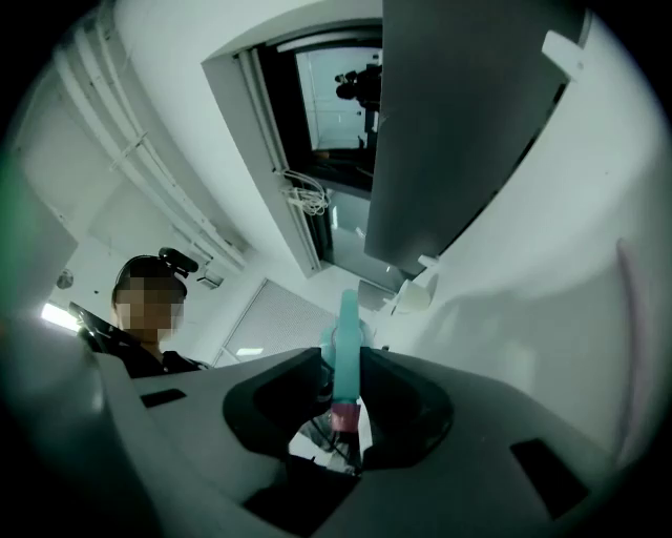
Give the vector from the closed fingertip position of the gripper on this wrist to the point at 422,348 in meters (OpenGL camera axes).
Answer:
(0.201, -0.122, -0.216)

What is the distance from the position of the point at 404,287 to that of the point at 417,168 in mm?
295

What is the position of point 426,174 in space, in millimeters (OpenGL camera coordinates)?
(166, 184, -250)

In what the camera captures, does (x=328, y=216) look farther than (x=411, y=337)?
Yes

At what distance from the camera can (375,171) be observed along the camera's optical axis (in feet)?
0.975

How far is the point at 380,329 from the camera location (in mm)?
959

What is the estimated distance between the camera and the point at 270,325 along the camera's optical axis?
187.7 centimetres

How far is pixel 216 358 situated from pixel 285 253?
1.752m

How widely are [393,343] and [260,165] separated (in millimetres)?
1135

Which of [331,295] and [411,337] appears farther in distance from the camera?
[331,295]

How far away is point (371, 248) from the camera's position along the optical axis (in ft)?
1.889

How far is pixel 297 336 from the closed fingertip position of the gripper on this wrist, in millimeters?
1917

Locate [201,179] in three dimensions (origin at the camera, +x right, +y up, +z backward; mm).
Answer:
(-1302, 884, -1096)

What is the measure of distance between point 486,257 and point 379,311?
126.6cm

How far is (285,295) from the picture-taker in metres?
2.030

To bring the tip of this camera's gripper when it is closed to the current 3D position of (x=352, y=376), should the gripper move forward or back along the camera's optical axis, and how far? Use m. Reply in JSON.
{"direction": "back", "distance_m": 0.021}

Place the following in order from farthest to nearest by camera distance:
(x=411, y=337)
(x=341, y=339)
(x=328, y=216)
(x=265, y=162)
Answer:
(x=328, y=216)
(x=265, y=162)
(x=411, y=337)
(x=341, y=339)

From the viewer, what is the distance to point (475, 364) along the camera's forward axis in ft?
0.490

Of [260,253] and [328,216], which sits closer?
[328,216]

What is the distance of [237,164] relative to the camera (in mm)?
711

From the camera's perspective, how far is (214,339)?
5.899ft

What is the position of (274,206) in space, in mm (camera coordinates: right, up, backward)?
(-455, 469, -1038)

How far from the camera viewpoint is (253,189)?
870mm

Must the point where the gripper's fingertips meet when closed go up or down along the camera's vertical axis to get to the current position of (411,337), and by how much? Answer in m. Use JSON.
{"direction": "down", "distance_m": 0.138}

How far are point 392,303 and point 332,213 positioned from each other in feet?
3.120

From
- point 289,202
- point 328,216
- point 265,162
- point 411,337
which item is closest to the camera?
point 411,337

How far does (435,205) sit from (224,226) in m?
2.356
